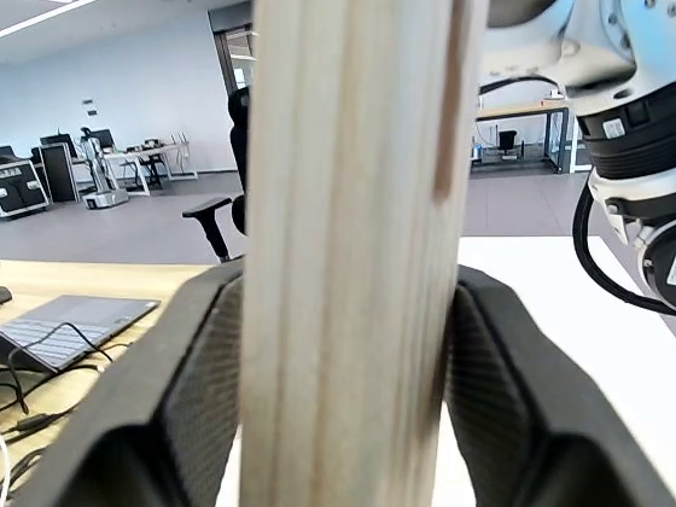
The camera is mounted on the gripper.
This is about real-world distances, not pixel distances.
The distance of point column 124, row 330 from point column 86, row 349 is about 8.0 centimeters.
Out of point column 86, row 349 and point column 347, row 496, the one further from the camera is point column 86, row 349.
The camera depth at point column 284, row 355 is 6.1 centimeters.
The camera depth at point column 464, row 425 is 7.3 centimeters.
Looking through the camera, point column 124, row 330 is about 78.7 centimeters away.
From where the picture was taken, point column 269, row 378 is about 6.1 centimeters away.
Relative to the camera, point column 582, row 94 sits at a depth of 21.7 centimeters.
